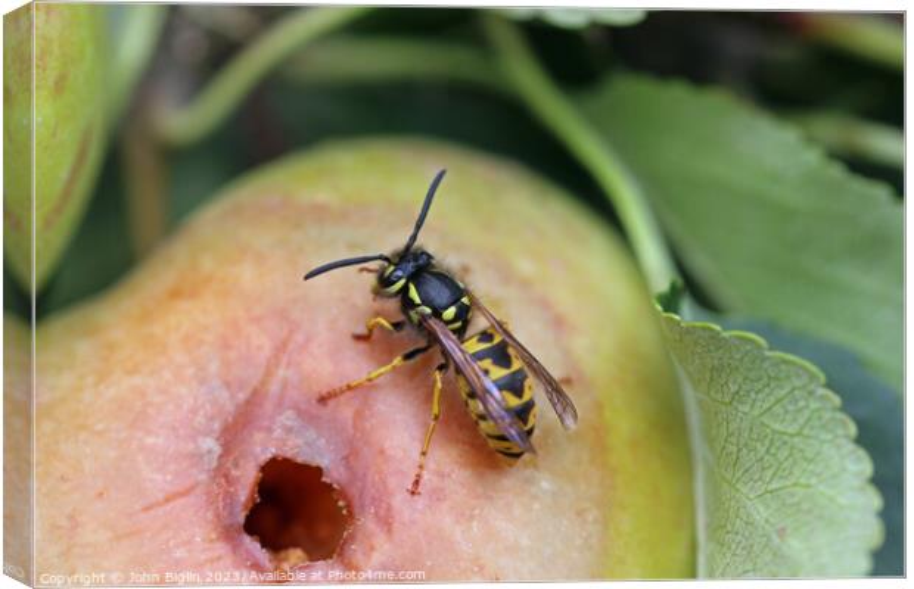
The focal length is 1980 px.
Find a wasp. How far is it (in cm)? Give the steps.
Pixel: (471, 355)
Edges: (379, 255), (532, 452)
Apparent size = √((532 - 379)² + (452 - 255)²) = 249 px
Physical size ≈ 1.4 cm
Distance from the camera = focal length · physical size / apparent size = 1980 · 1.4 / 249 = 11.1 cm
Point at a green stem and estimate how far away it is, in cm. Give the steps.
Pixel: (583, 147)
Edges: (488, 12), (674, 277)
Apparent size = √((674 - 488)² + (277 - 12)²) = 324 px
Physical size ≈ 2.2 cm
Distance from the camera = focal length · physical size / apparent size = 1980 · 2.2 / 324 = 13.4 cm
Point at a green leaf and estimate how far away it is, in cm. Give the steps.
Pixel: (762, 214)
Edges: (606, 84), (901, 329)
Apparent size = √((901 - 606)² + (329 - 84)²) = 383 px
Physical size ≈ 2.6 cm
Distance from the camera = focal length · physical size / apparent size = 1980 · 2.6 / 383 = 13.4 cm
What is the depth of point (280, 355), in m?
0.113
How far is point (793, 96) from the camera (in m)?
0.152
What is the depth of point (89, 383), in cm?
11.5
